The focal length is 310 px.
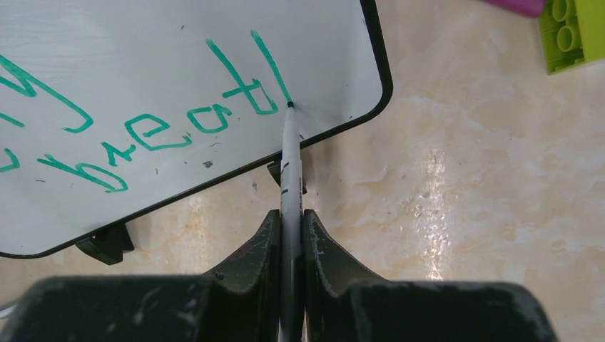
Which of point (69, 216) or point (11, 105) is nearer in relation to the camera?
point (11, 105)

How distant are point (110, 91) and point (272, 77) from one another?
0.074 metres

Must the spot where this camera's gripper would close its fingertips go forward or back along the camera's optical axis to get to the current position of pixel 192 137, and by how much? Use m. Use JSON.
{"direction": "forward", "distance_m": 0.022}

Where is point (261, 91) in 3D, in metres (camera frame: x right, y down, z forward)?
(-0.021, -0.041, 0.155)

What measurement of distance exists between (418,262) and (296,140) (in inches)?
4.89

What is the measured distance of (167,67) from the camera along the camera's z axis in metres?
0.134

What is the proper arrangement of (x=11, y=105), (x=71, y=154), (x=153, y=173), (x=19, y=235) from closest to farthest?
(x=11, y=105) < (x=71, y=154) < (x=153, y=173) < (x=19, y=235)

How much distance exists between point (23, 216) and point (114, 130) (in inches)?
4.17

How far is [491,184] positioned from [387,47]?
108mm

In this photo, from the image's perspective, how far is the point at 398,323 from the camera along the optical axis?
3.2 cm

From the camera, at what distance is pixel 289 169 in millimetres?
132

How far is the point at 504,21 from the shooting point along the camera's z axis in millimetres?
179

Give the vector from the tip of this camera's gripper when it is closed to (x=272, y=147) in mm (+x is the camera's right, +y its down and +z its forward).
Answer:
(-14, -36, 40)

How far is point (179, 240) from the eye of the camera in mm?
237

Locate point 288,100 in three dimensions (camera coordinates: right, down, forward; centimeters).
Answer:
(-0.7, -3.8, 16.3)

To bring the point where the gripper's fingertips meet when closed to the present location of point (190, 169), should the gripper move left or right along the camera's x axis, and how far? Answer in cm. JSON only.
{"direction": "left", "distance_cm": 6.6}

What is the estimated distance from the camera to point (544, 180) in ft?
0.602

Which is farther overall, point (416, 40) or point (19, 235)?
point (19, 235)

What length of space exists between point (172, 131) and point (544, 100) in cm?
21.3

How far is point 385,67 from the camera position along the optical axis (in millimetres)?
158

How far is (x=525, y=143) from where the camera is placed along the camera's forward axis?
7.22 inches

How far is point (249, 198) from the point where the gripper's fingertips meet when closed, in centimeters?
8.0

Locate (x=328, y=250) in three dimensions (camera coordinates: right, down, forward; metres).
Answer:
(0.008, 0.023, 0.092)

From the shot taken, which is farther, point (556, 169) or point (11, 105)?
point (556, 169)

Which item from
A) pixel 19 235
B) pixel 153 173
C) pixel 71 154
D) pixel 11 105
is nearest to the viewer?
pixel 11 105

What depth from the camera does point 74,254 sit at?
0.846 ft

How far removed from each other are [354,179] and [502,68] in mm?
111
